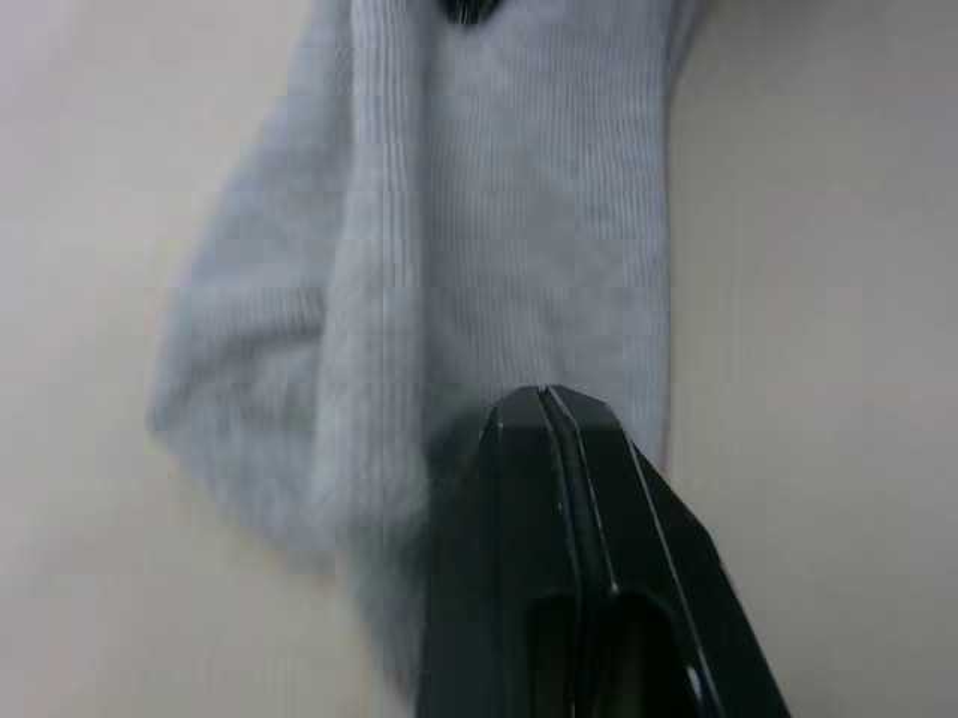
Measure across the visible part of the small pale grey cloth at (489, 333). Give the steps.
True size ~ 8.5 cm
Endpoints: (176, 309), (667, 348)
Size in pixels = sqrt((667 - 176)**2 + (348 - 309)**2) = 493 px
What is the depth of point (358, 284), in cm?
8.7
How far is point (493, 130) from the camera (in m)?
0.107
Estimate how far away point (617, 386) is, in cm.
9.8
